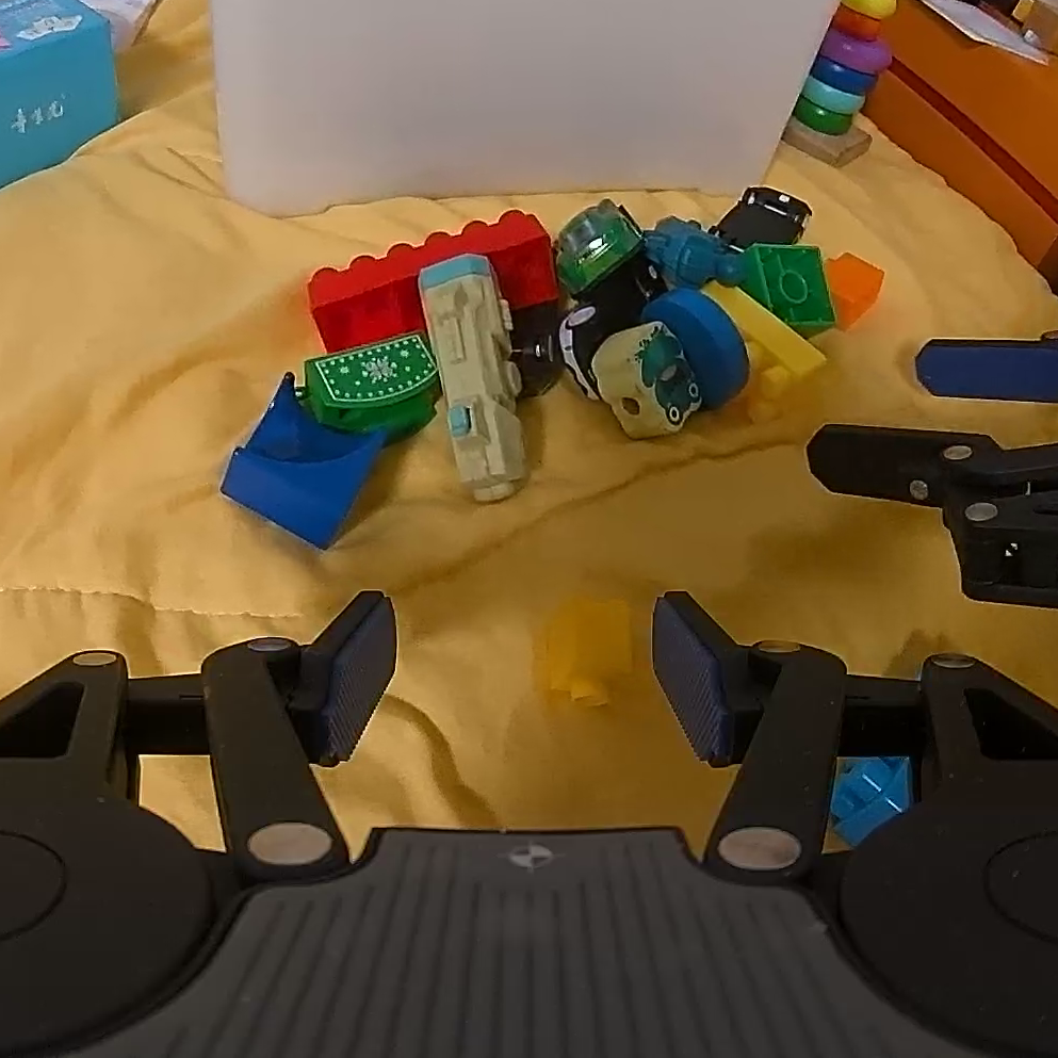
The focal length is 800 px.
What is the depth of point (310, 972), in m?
0.046
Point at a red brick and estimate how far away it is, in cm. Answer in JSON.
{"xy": [407, 287], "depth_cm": 22.7}
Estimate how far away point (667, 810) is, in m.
0.166
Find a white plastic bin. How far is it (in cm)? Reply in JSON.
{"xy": [503, 26], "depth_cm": 25.0}
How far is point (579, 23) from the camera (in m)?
0.257
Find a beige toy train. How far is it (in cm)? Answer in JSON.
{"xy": [476, 388], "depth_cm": 20.9}
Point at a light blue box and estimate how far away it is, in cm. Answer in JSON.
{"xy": [13, 90], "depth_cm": 25.6}
